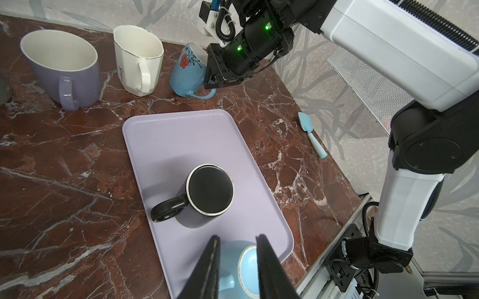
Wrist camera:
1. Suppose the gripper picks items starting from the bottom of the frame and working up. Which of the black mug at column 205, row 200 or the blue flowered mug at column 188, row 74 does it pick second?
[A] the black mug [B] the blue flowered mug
[B] the blue flowered mug
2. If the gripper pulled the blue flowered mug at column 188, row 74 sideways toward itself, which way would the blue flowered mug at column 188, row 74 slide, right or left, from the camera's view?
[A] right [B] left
[A] right
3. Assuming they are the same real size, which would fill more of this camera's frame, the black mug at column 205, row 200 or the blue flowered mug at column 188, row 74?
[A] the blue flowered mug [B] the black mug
[B] the black mug
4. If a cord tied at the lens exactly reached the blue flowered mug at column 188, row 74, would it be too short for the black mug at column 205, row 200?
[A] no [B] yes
[A] no
